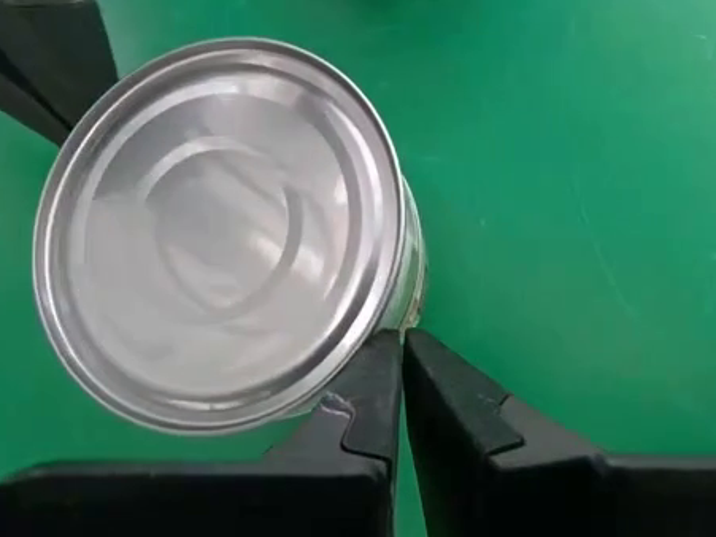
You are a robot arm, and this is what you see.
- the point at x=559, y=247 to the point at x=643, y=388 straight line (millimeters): 44
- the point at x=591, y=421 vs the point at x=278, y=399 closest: point at x=278, y=399
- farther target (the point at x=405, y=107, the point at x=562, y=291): point at x=405, y=107
